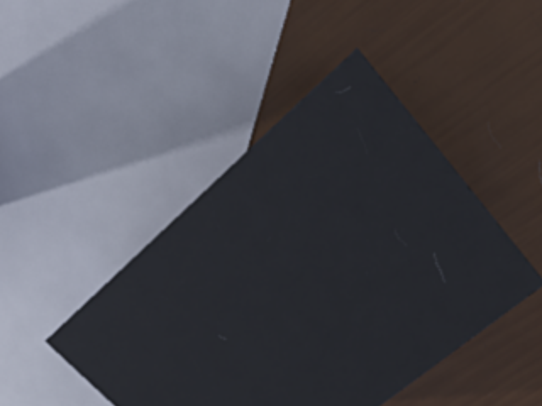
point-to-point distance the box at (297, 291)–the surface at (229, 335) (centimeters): 3.3
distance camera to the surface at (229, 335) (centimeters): 20.5
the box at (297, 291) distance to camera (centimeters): 20.1
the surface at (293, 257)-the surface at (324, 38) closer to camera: surface at (293, 257)
